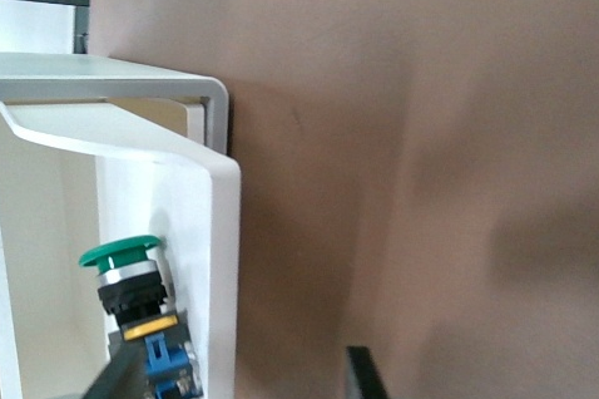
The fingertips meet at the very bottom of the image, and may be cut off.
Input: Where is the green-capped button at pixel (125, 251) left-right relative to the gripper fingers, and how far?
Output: 5.9 centimeters to the left
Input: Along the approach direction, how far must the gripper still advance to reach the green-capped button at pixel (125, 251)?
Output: 6.7 centimeters
